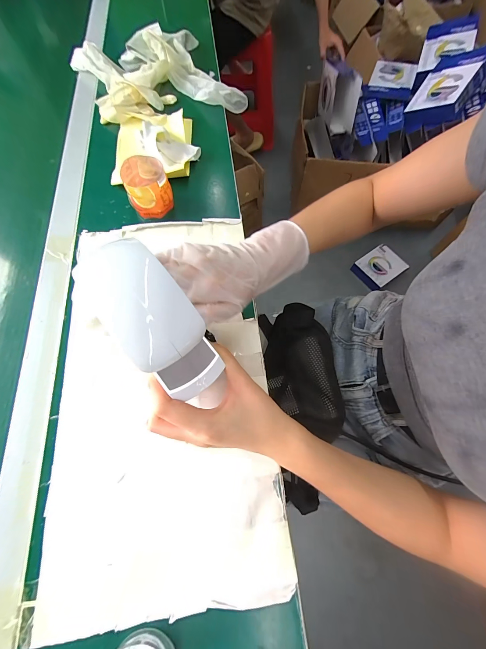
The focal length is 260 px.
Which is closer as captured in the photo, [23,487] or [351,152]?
[23,487]

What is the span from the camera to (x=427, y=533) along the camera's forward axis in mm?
261

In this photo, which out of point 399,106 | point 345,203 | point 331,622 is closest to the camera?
point 345,203

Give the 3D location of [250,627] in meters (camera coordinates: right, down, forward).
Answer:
(0.006, 0.265, 0.229)

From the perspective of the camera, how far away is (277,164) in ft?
4.904

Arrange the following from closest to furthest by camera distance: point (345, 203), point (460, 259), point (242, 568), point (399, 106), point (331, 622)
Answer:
point (460, 259)
point (242, 568)
point (345, 203)
point (331, 622)
point (399, 106)

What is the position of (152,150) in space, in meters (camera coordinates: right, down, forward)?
(-0.151, -0.289, 0.434)

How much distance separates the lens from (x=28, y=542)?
0.821 ft

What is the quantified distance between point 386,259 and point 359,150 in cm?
46.2

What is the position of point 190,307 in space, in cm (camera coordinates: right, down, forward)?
(-3.7, -1.2, 18.2)

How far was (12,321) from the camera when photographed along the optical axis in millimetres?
344

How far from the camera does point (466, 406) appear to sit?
0.214 meters

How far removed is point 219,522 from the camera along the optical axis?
26.0 cm

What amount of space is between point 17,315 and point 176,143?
36.7cm

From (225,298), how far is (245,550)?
9.49 inches

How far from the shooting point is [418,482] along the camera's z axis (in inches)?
11.74

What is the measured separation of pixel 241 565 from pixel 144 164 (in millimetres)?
494

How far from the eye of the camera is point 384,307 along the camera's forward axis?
0.449m

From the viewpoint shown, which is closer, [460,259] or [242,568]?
[460,259]

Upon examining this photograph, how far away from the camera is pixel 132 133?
452 mm

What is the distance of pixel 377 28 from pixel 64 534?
2.404m

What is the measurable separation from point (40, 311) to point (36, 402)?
0.118m
